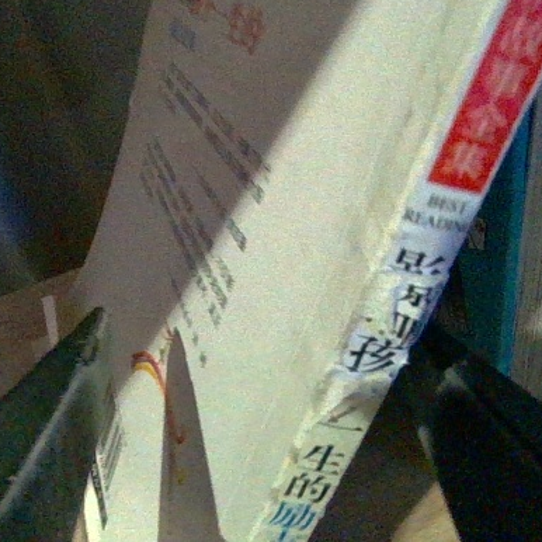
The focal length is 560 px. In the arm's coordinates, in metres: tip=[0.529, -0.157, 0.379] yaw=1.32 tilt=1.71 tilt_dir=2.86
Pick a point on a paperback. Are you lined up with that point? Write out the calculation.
Paperback: pixel (316, 149)
Going straight down, the gripper lands at: (252, 331)
Offset right in the picture ≈ 0.015 m
Offset up in the picture ≈ -0.003 m
Picture right, in the arm's axes = (cos(yaw), sin(yaw)) = (cos(1.32), sin(1.32)) = (0.248, 0.969)
Picture up, in the arm's axes = (-sin(yaw), cos(yaw)) = (-0.969, 0.248)
Move = offset right × picture right + offset up × picture up = 0.015 × (0.248, 0.969) + (-0.003) × (-0.969, 0.248) = (0.007, 0.014) m
New position = tip + move = (0.529, -0.157) + (0.007, 0.014) = (0.536, -0.143) m
Distance to move = √(0.007² + 0.014²) = 0.016 m
Lined up (within 0.02 m)? 0.016 < 0.02, so yes
